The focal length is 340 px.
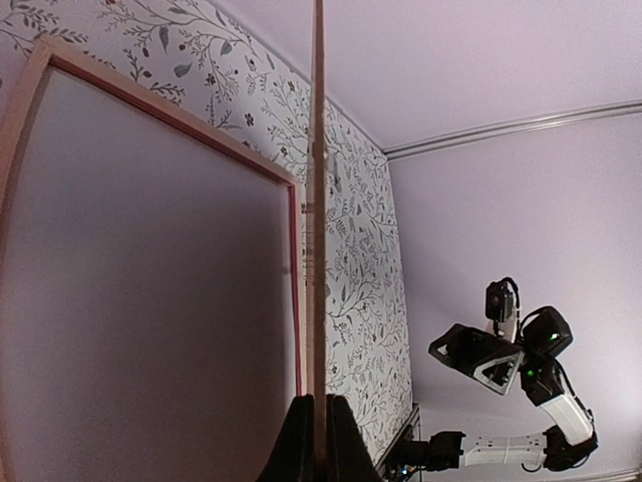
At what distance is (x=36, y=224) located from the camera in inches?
6.41

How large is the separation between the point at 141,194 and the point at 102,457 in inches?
7.79

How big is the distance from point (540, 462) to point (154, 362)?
73.8cm

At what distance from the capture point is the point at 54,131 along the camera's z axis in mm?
177

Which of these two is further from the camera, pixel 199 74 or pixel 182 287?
pixel 199 74

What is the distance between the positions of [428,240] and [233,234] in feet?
2.250

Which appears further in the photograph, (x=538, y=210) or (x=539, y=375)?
(x=538, y=210)

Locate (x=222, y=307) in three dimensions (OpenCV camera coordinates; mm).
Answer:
(-88, 66, 303)

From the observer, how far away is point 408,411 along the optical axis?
0.785 metres

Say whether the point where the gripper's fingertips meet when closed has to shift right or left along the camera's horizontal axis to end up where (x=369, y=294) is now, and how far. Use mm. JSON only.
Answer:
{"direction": "right", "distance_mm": 99}

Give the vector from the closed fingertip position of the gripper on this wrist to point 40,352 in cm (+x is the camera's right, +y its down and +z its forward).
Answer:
(-16.8, 1.9, 5.8)

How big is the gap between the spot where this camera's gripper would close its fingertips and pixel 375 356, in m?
0.568

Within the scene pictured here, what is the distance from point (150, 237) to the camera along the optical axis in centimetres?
24.5

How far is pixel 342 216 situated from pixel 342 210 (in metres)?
0.011

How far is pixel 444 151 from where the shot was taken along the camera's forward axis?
0.910m

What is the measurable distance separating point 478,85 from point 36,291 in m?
0.780

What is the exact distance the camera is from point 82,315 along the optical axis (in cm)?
18.4

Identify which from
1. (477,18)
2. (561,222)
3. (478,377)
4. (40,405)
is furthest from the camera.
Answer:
(561,222)

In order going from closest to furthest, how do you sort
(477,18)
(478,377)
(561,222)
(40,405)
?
(40,405) < (478,377) < (477,18) < (561,222)

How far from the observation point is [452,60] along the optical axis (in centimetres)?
54.0

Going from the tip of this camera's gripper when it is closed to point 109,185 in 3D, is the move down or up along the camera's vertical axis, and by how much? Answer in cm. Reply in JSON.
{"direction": "up", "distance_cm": 8.9}

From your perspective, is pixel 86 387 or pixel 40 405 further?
pixel 86 387

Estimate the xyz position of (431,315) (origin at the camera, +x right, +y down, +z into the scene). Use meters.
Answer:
(0.305, 0.213, 0.865)

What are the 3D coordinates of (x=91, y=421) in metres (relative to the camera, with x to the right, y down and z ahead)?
(-0.149, 0.122, 0.169)

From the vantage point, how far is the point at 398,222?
941 millimetres

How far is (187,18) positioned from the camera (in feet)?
0.988

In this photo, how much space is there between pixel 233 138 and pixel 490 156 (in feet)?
2.523
